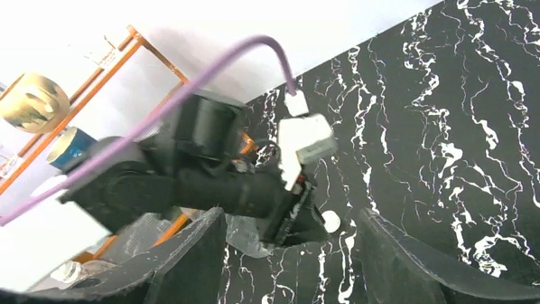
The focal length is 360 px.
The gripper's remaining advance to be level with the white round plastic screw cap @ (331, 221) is 205 mm.
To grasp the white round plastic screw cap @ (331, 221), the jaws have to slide right.
